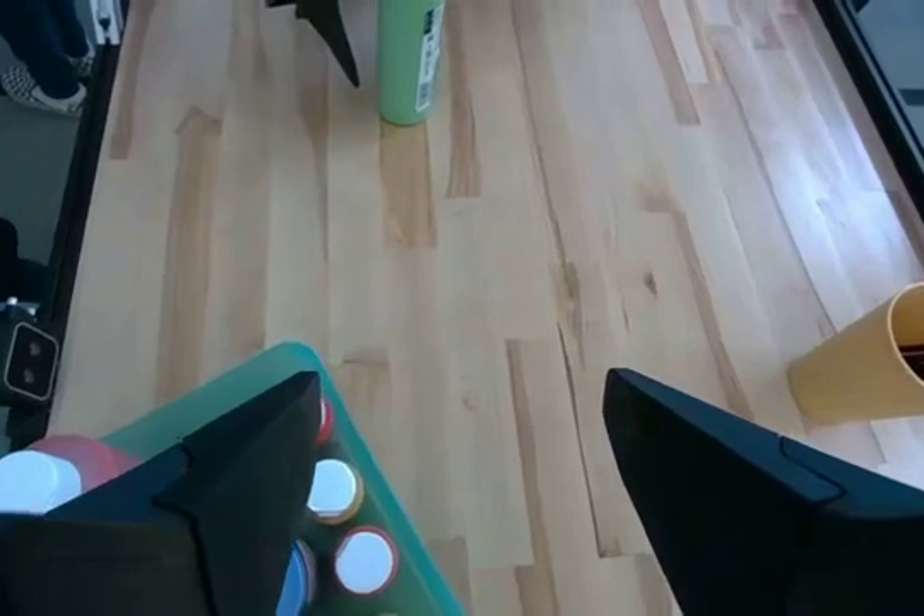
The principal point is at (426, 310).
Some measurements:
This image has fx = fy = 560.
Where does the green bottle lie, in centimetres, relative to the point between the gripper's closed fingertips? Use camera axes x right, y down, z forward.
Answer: (-1.6, -19.4, 35.3)
